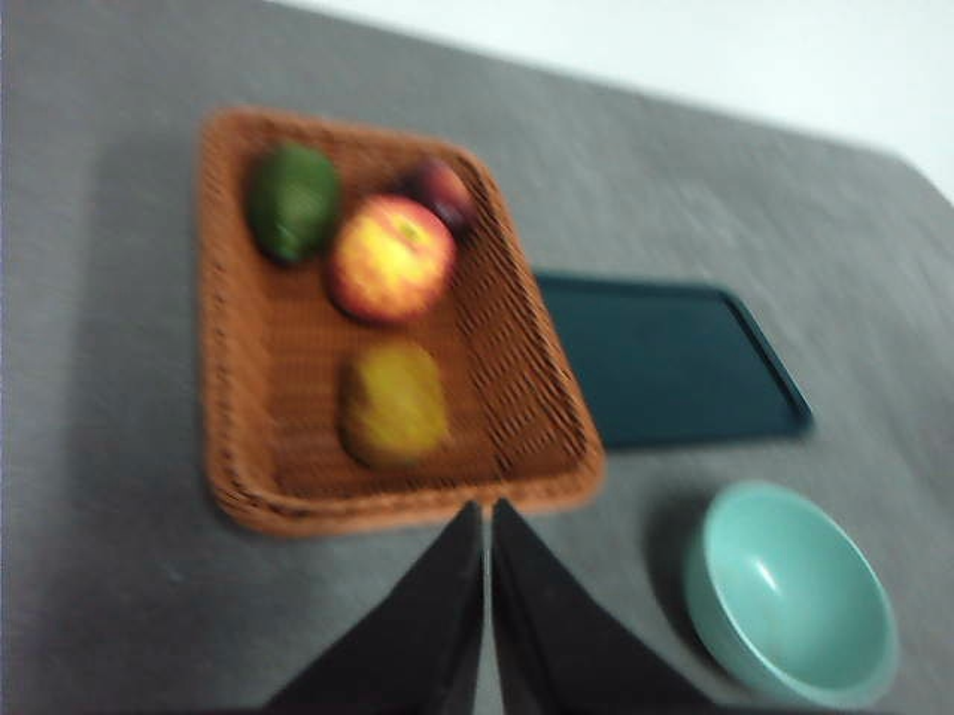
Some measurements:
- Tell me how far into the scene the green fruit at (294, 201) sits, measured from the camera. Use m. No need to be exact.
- About 0.40 metres
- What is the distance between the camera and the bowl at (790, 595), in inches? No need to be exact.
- About 17 inches
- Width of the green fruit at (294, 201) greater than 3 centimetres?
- Yes
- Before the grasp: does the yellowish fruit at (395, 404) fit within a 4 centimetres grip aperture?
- No
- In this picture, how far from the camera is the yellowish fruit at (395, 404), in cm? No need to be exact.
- About 34 centimetres
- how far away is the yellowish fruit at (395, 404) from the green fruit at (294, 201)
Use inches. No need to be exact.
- About 6 inches
